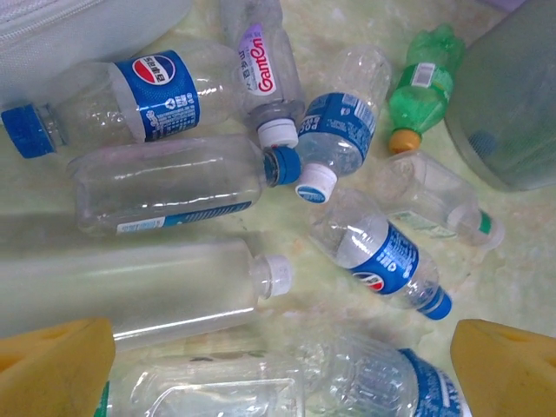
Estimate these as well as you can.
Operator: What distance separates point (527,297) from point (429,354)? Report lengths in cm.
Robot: 19.0 cm.
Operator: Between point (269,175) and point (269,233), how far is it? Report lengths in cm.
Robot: 5.3 cm.
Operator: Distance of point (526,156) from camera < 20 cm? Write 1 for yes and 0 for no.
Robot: 0
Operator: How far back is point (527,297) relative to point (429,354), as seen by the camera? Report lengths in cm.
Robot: 9.0 cm.
